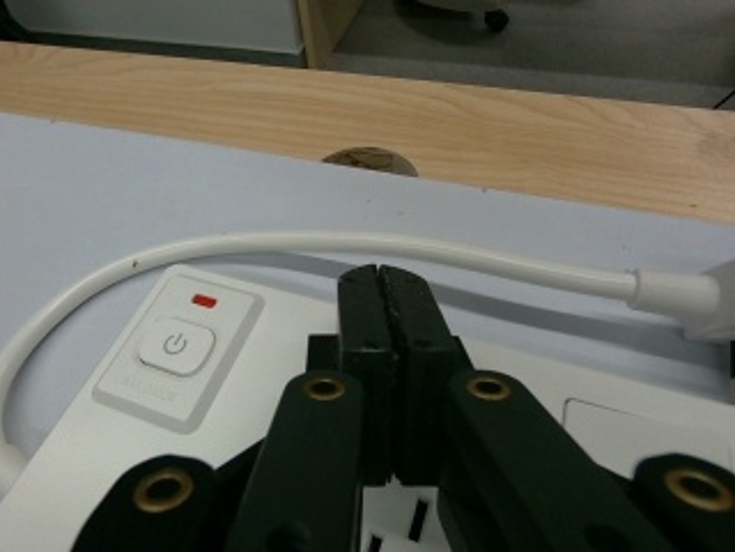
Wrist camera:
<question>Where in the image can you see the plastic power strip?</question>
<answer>582,424</answer>
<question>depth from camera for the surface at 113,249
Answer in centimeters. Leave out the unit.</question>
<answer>17.5</answer>
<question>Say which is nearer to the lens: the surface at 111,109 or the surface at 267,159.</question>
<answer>surface at 267,159</answer>
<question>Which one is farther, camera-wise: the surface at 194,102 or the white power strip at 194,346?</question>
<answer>surface at 194,102</answer>
